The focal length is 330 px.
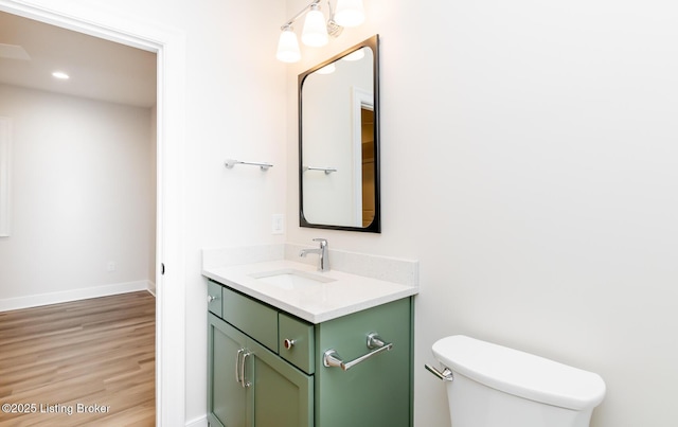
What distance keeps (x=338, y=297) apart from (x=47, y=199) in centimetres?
403

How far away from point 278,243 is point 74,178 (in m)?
3.24

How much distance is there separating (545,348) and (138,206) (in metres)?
4.58

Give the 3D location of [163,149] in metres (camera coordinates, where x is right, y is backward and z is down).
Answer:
(-0.82, -1.54, -0.30)

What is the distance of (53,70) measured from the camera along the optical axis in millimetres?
3021

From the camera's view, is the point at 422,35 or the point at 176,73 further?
the point at 176,73

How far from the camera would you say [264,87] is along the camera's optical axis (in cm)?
190

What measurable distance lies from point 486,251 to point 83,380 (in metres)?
2.61

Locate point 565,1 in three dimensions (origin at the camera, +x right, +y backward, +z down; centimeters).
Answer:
(64, -94, -60)

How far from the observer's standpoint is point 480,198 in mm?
1125

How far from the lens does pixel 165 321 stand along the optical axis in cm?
155

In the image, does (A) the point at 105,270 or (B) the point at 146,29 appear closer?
(B) the point at 146,29

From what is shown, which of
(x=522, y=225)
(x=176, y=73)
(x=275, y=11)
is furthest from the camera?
(x=275, y=11)

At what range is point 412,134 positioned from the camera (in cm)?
133

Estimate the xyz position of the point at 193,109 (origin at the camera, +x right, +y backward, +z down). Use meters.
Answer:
(-0.72, -1.63, -0.51)

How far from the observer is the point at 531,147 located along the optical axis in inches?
39.5

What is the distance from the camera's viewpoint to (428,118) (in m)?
1.28

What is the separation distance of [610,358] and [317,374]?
0.81m

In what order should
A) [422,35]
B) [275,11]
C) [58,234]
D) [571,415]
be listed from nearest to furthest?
[571,415] → [422,35] → [275,11] → [58,234]

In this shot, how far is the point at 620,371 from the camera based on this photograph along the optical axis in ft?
2.80

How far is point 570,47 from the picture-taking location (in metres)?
0.93

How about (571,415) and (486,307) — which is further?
(486,307)

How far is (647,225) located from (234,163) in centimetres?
163
